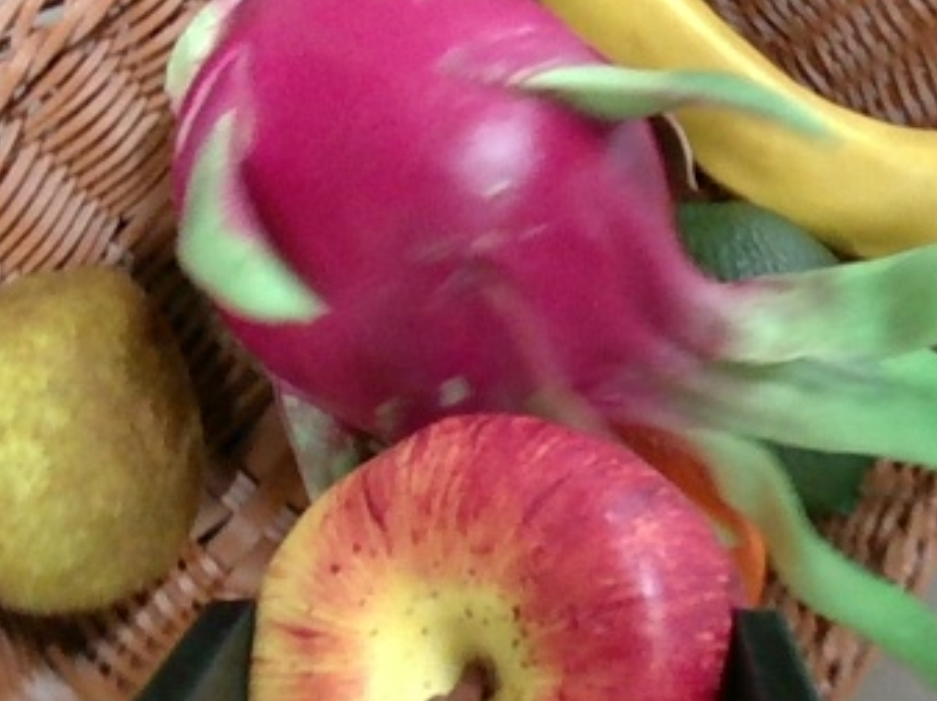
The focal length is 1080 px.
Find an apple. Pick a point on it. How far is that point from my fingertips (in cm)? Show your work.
Where the fingertips would meet: pixel (494, 692), depth ≈ 16.4 cm
Apple: pixel (499, 677), depth ≈ 13.7 cm
Forward = object depth − fingertip depth = 13.7 − 16.4 = -2.7 cm
Right of the fingertips ≈ 0.2 cm
Down from the fingertips ≈ -1.2 cm
Distance = √(forward² + right² + down²) = √((-2.7)² + 0.2² + (-1.2)²) = 3.0 cm
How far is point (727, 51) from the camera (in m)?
0.296
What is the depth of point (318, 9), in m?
0.213
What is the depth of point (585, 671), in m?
0.133
